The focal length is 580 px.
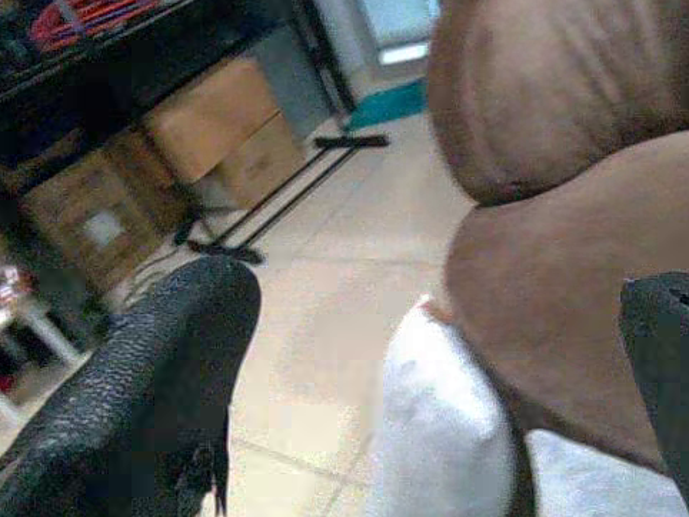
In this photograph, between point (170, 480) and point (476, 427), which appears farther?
point (476, 427)

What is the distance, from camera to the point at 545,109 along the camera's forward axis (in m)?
0.720

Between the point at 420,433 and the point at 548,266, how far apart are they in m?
0.225

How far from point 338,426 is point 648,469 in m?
0.695

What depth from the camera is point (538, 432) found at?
512mm

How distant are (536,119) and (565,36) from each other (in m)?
0.109

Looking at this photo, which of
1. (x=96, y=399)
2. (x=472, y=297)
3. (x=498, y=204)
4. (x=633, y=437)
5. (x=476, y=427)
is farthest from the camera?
(x=498, y=204)

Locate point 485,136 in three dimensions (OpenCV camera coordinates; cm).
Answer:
(17.8, -15.4, 71.9)

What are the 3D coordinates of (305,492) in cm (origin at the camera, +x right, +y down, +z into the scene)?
(-6.5, 39.9, 100.6)

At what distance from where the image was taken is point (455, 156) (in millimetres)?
754

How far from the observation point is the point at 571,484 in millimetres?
471

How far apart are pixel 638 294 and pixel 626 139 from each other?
77.4cm

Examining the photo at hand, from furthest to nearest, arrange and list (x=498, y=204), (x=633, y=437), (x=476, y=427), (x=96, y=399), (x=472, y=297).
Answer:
1. (x=498, y=204)
2. (x=472, y=297)
3. (x=476, y=427)
4. (x=633, y=437)
5. (x=96, y=399)

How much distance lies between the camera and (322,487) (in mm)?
997

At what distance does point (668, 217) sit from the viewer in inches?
22.88

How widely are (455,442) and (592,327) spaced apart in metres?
0.175

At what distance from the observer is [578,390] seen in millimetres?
511

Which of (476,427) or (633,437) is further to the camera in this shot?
(476,427)

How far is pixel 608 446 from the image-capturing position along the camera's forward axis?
0.491 m

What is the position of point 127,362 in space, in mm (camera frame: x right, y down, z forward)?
(-24, 12, 68)

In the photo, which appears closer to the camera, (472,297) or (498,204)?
(472,297)

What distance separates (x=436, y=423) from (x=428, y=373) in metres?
0.065

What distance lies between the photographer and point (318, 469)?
103.2 cm
